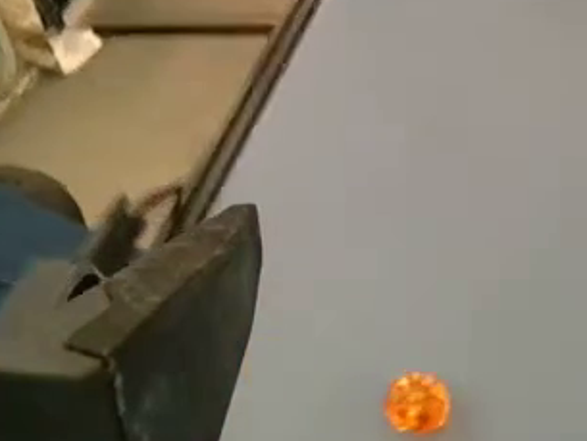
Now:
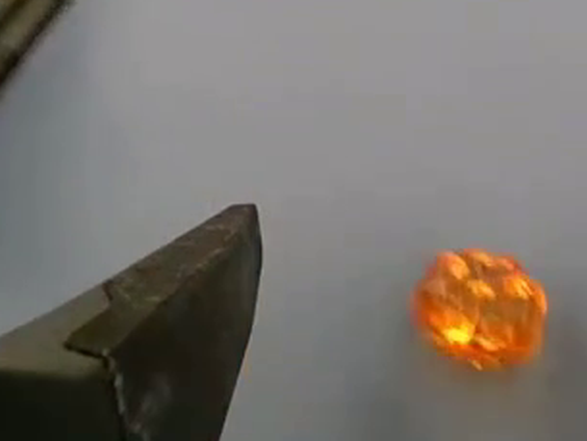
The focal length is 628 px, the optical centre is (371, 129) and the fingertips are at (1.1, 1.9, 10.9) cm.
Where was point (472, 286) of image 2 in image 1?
[412, 394]
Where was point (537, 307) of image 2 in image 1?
[445, 403]
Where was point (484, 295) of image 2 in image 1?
[418, 397]
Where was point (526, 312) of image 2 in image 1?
[440, 406]
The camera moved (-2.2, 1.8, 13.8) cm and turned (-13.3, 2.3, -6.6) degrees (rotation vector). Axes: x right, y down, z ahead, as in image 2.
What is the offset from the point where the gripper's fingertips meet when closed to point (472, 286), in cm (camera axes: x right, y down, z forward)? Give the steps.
Match in image 1: (412, 394)
Lens distortion: small
Corrected for the turn = (412, 394) rotated by (13.3, -2.3, 6.6) degrees = (364, 236)
Parallax in x = 364 − 472 = -108 px
Pixels from centre = 364 − 371 = -7 px
Depth = (focal length × move right − pixels from centre × move ahead) / parallax = (628 × (-2.2) − (-7) × 13.8) / (-108) = (-1381.6 − (-96.6)) / (-108) = -1285 / (-108) = 11.9 cm
Right of the camera = (x − centre x) × depth / focal length = (472 − 371) × 11.9 / 628 = 1.9 cm
Down from the camera = (y − centre y) × depth / focal length = (286 − 129) × 11.9 / 628 = 3.0 cm
From the fingertips = (right, down, depth) − fingertips = (1.9, 3.0, 11.9) − (1.1, 1.9, 10.9) = (0.8, 1.1, 1.0) cm
Between the fingers? maybe
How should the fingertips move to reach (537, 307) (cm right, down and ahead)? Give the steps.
Match in image 1: (445, 403)
Lens distortion: small
Corrected for the turn = (445, 403) rotated by (13.3, -2.3, 6.6) degrees = (394, 247)
Parallax in x = 394 − 537 = -143 px
Pixels from centre = 394 − 371 = 23 px
Depth = (focal length × move right − pixels from centre × move ahead) / parallax = (628 × (-2.2) − 23 × 13.8) / (-143) = (-1381.6 − 317.4) / (-143) = -1699 / (-143) = 11.9 cm
Right of the camera = (x − centre x) × depth / focal length = (537 − 371) × 11.9 / 628 = 3.1 cm
Down from the camera = (y − centre y) × depth / focal length = (307 − 129) × 11.9 / 628 = 3.4 cm
From the fingertips = (right, down, depth) − fingertips = (3.1, 3.4, 11.9) − (1.1, 1.9, 10.9) = (2.0, 1.5, 1.0) cm
Between the fingers? maybe
